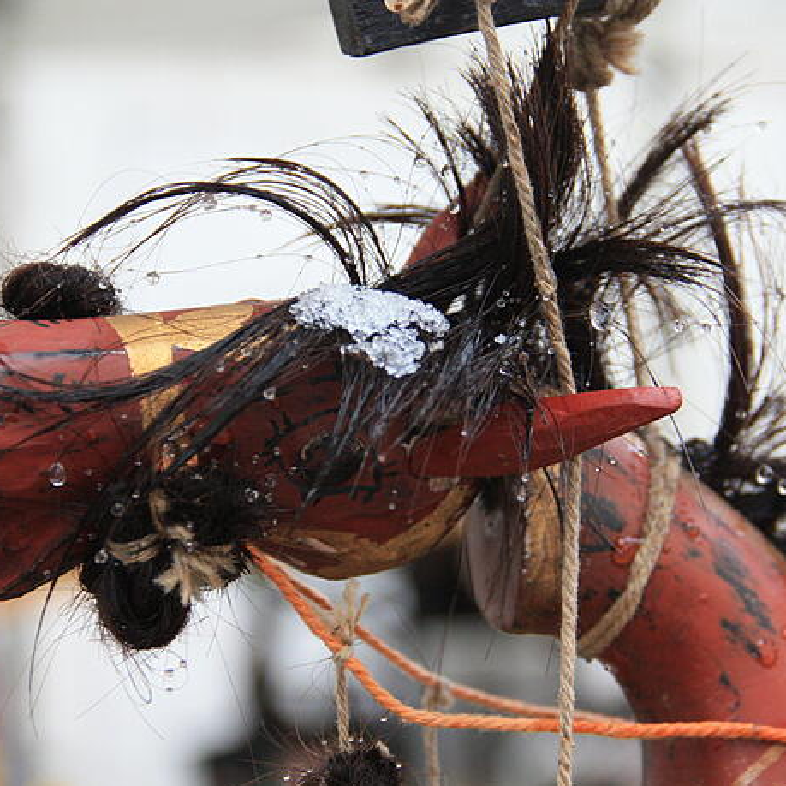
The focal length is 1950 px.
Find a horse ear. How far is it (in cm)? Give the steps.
Location: (540, 432)
Endpoints: (413, 466), (680, 394)
Size in the image = √((680 - 413)² + (466 - 394)²) = 277 px
Real size ≈ 4.8 cm
Depth = focal length · real size / size in the image = 1950 · 4.8 / 277 = 33.8 cm
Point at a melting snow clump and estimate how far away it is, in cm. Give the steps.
Location: (374, 324)
Endpoints: (293, 302), (442, 336)
Size in the image = √((442 - 293)² + (336 - 302)²) = 153 px
Real size ≈ 2.6 cm
Depth = focal length · real size / size in the image = 1950 · 2.6 / 153 = 33.1 cm
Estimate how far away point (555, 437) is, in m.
0.335
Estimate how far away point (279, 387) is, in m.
0.335
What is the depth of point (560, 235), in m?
0.353
